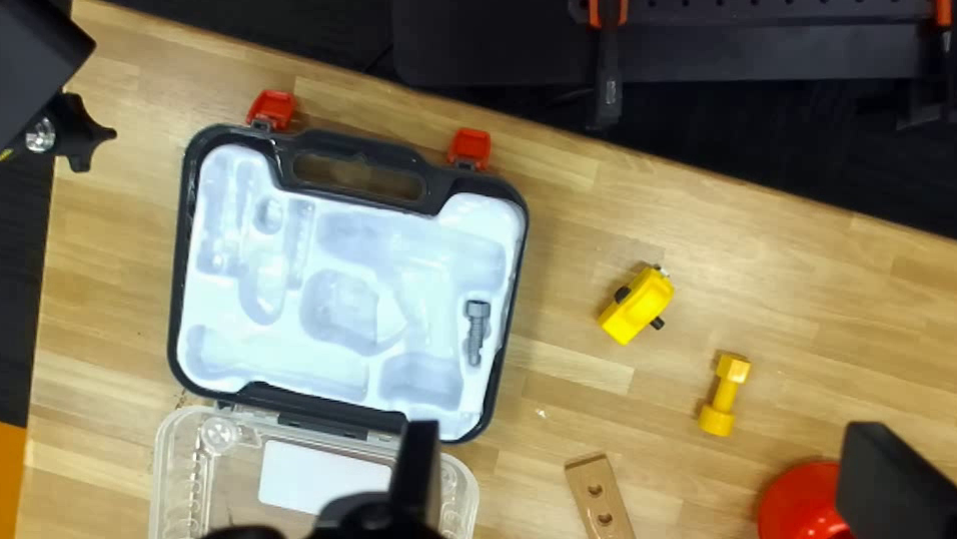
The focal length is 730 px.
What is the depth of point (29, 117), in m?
0.29
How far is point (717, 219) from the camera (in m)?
0.61
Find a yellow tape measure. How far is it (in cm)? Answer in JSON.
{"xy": [638, 307], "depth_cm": 59.2}
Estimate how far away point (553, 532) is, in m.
0.69
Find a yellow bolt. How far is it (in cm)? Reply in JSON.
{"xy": [723, 399], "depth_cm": 62.9}
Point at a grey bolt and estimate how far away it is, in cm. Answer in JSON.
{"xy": [476, 329], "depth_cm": 60.4}
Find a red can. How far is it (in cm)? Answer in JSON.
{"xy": [795, 506], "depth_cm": 61.9}
